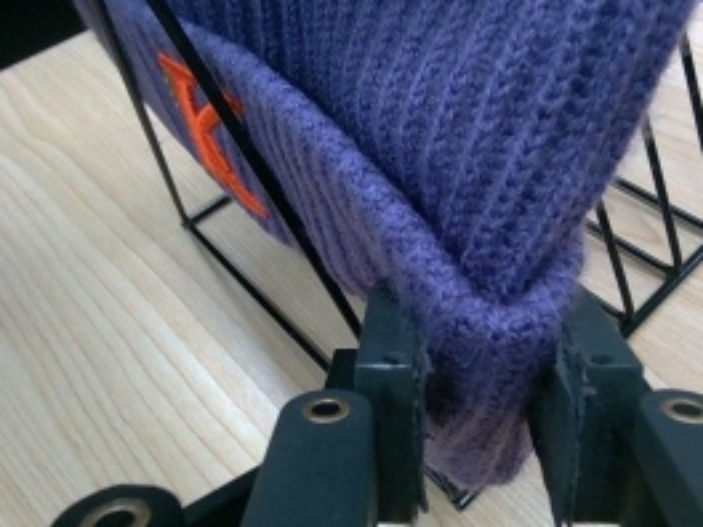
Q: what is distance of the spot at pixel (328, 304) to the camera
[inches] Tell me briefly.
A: Roughly 9.8 inches from the viewpoint.
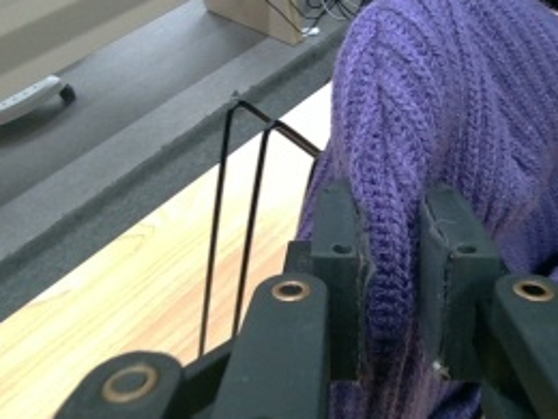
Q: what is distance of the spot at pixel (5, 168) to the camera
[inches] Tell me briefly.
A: Roughly 61.5 inches from the viewpoint.
